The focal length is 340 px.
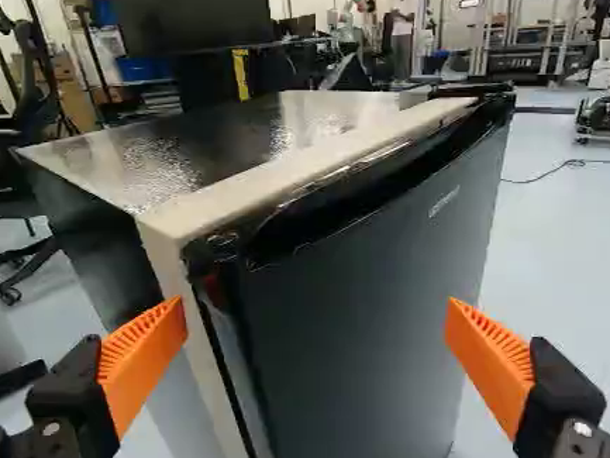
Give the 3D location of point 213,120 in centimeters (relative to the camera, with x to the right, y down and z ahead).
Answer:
(-11.4, -13.6, 42.8)

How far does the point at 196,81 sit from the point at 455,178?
4096 mm

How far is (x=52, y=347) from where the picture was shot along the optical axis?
119.0 cm

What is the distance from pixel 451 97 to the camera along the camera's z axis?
432mm

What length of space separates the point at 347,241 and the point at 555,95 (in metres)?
5.473

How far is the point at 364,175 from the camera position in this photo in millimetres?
227

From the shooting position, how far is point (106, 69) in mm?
4104

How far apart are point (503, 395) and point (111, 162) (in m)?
0.316

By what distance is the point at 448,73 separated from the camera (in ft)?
21.666

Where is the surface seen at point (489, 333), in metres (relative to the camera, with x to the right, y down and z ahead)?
(0.081, 0.046, 0.144)

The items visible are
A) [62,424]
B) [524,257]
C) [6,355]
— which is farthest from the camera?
[524,257]

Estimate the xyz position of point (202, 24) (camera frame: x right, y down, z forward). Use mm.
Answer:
(-1017, -2031, 3378)

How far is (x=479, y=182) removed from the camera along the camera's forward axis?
15.06 inches

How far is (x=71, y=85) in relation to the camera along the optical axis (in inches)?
160.06

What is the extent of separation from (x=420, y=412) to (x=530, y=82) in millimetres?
6176

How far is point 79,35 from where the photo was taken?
388.0 cm

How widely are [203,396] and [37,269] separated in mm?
1867

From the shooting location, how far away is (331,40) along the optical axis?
579.9 cm

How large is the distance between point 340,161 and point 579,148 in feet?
10.689

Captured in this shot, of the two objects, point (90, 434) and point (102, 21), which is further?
point (102, 21)

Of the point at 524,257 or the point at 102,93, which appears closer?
the point at 524,257

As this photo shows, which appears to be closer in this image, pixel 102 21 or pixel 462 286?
pixel 462 286

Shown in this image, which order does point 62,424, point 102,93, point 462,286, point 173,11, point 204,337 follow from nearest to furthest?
1. point 62,424
2. point 204,337
3. point 462,286
4. point 173,11
5. point 102,93
